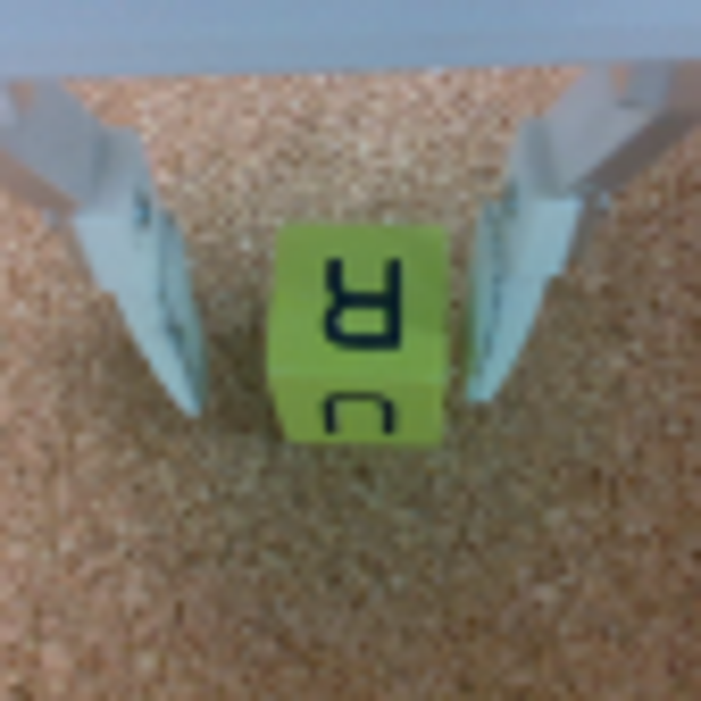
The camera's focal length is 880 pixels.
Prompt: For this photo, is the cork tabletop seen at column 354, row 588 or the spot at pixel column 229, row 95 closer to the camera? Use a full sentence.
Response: When the cork tabletop seen at column 354, row 588 and the spot at pixel column 229, row 95 are compared by distance to the camera, the closer is the cork tabletop seen at column 354, row 588.

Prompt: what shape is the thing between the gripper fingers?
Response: a cube

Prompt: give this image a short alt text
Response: an open gripper hovers around a green lettered block on a speckled brown surface.

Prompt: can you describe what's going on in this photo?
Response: a gripper's two pale fingers are open on either side of a lime green block with dark letters on it. the block sits on a speckled brown surface that looks like cork. the picture is a bit blurry and nothing else is on the surface.

